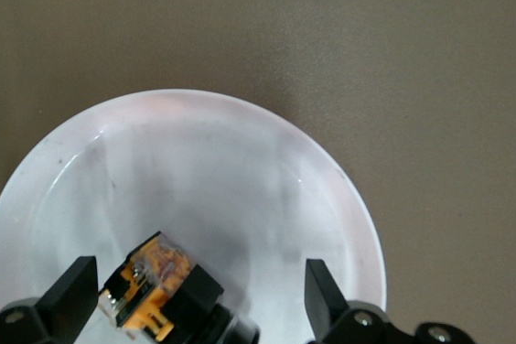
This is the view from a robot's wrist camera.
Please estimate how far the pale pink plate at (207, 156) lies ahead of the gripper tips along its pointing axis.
12 millimetres

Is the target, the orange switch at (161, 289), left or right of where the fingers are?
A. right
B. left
B. left

